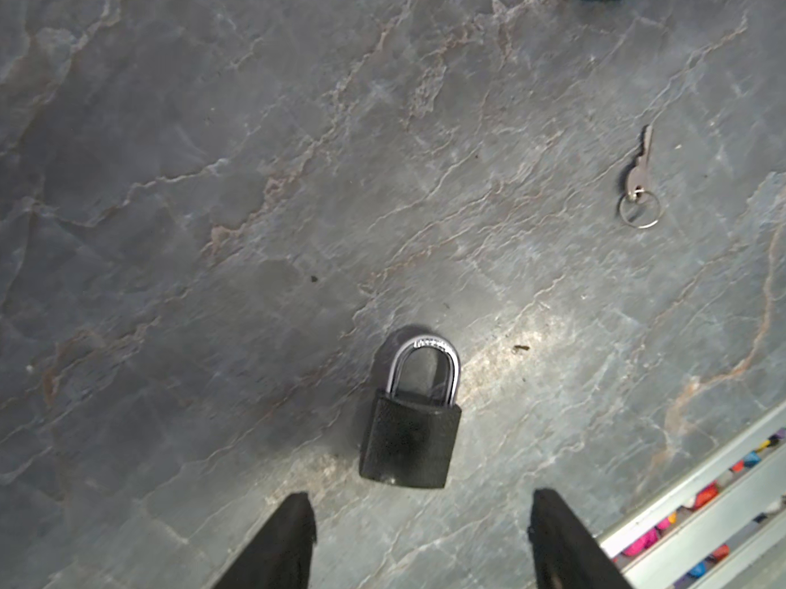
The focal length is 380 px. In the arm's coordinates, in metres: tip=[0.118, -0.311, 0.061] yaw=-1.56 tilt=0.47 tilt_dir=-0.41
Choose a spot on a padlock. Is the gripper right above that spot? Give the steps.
Padlock: at (406, 451)
Going straight down, the gripper lands at: (389, 452)
Gap right in the image ≈ 0.006 m
Gap up in the image ≈ -0.001 m
Image right, in the arm's axes = (cos(yaw), sin(yaw)) = (cos(-1.56), sin(-1.56)) = (0.011, -1.000)
Image up, in the arm's axes = (-sin(yaw), cos(yaw)) = (1.000, 0.011)
Move = gap right * image right + gap up * image up = 0.006 * (0.011, -1.000) + (-0.001) * (1.000, 0.011) = (-0.001, -0.006) m
Target = tip + move = (0.118, -0.311) + (-0.001, -0.006) = (0.117, -0.317) m
Distance to move = sqrt((-0.001)^2 + (-0.006)^2) = 0.006 m
Lined up (within 0.02 m)? 0.006 < 0.02, so yes
